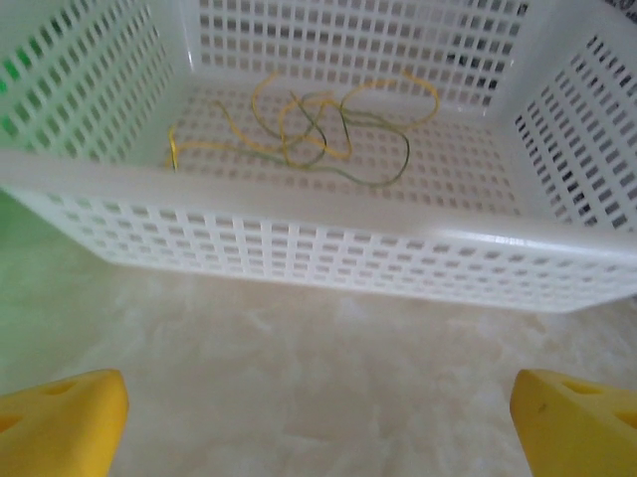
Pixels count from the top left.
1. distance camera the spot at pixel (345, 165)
28.0 cm
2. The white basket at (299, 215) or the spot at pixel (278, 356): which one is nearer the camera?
the white basket at (299, 215)
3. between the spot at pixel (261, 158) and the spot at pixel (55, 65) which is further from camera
the spot at pixel (261, 158)
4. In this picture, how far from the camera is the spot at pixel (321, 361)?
19.7 cm
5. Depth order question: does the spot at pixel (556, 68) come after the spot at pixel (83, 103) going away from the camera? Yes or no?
yes
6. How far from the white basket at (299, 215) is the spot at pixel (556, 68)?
28.4 cm
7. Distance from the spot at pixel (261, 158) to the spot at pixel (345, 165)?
6.0 cm
